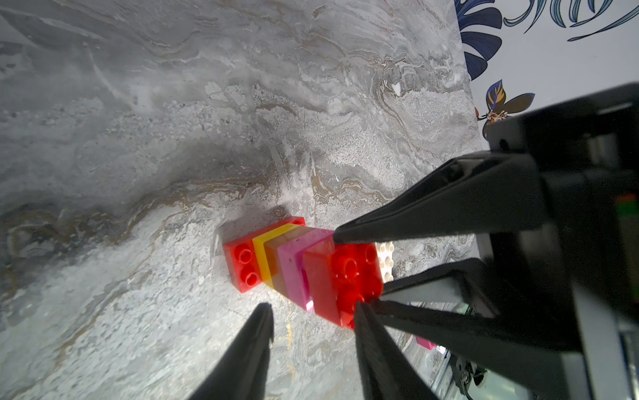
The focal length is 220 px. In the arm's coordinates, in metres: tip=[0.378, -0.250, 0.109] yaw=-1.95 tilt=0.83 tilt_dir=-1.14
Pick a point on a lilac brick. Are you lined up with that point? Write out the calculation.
Lilac brick: at (289, 252)
Going straight down, the gripper lands at: (248, 276)
Offset right in the image ~ 0.008 m
Offset up in the image ~ 0.019 m
Image right, in the arm's axes = (cos(yaw), sin(yaw)) = (cos(-1.95), sin(-1.95)) = (-0.370, -0.929)
Image up, in the arm's axes = (-sin(yaw), cos(yaw)) = (0.929, -0.370)
Move = offset right * image right + offset up * image up = 0.008 * (-0.370, -0.929) + 0.019 * (0.929, -0.370) = (0.015, -0.014) m
Goal = tip + move = (0.378, -0.250) + (0.015, -0.014) = (0.393, -0.264) m
Distance to move = sqrt(0.015**2 + (-0.014)**2) = 0.021 m
Lined up (within 0.02 m)? 0.021 >= 0.02, so no
